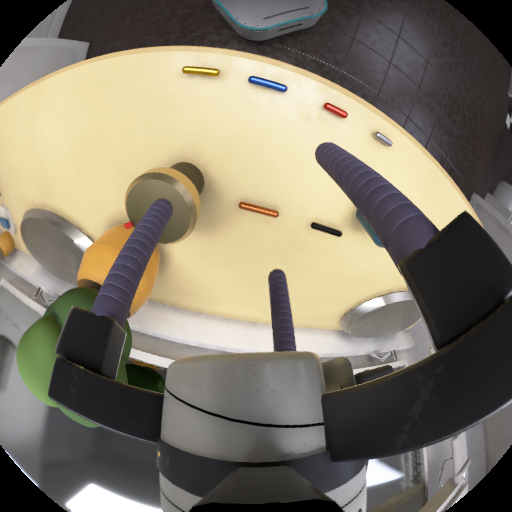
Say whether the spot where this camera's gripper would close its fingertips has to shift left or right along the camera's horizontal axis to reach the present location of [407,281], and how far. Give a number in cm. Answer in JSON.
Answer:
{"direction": "right", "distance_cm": 3.6}

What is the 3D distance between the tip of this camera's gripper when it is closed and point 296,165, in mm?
265

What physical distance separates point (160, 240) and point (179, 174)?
113mm

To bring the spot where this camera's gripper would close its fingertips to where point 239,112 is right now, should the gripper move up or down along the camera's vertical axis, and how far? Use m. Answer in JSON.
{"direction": "up", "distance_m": 0.226}

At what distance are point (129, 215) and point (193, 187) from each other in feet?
0.381

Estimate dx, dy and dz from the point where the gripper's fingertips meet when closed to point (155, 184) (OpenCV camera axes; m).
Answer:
(-0.137, -0.069, 0.089)

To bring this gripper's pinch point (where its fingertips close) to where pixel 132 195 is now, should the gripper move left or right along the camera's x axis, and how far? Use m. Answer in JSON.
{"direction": "left", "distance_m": 0.182}

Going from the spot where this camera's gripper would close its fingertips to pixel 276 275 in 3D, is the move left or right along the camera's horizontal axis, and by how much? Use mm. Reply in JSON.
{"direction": "right", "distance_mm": 20}

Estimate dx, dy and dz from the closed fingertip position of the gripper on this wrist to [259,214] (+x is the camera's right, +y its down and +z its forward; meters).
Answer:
(0.009, -0.062, 0.280)

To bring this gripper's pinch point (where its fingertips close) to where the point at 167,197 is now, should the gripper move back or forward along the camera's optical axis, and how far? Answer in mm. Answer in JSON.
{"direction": "forward", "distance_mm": 103}

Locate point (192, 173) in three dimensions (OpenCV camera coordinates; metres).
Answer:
(-0.118, -0.153, 0.320)

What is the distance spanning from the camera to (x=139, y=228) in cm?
9.2

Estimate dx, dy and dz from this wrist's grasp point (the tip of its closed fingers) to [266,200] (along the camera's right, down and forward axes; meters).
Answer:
(0.024, -0.088, 0.257)

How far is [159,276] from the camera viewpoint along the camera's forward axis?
21.84 inches

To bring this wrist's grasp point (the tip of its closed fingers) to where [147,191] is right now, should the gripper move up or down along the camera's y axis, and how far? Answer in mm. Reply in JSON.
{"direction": "up", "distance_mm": 62}

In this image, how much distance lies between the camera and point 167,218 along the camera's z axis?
0.374 ft

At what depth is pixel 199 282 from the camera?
56.9 cm

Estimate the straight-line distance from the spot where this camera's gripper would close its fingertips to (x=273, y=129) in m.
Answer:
0.258

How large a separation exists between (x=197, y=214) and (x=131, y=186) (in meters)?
0.113

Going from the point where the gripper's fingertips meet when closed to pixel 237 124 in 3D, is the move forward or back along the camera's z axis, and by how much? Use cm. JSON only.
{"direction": "forward", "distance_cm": 15.2}
